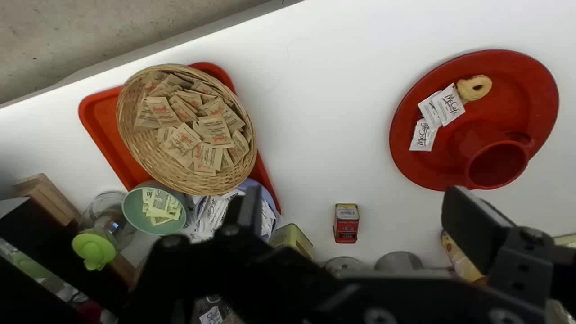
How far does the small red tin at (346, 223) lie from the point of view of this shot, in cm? ~65.1 cm.
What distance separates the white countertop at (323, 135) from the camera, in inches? ~23.2 in.
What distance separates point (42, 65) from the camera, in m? ~1.316 m.
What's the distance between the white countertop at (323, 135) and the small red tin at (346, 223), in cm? ~18.7 cm.
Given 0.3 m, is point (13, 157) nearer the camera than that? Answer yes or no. No.
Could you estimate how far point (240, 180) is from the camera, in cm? ~56.0 cm.
